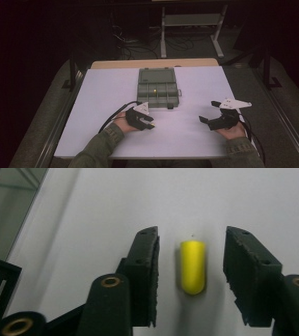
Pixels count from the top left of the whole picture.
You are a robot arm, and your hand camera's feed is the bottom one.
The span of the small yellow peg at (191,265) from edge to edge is 0.012 m.
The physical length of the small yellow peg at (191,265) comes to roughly 0.026 m.
